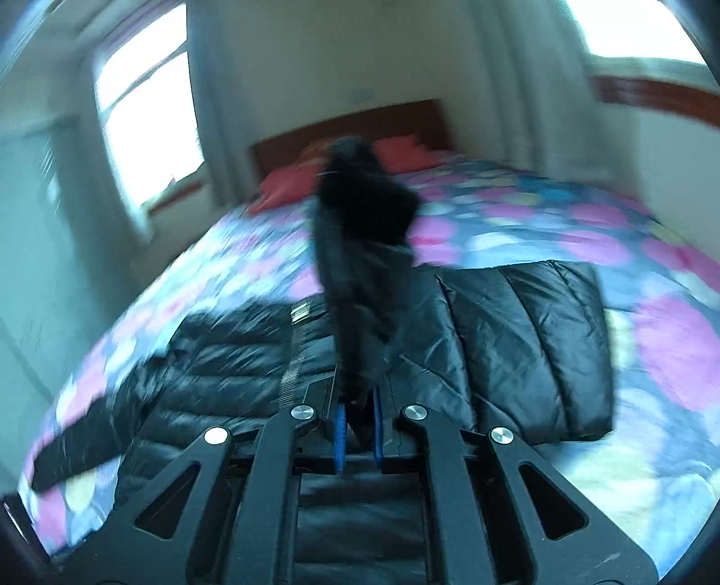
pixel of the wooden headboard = x=351, y=122
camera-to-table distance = Table not visible.
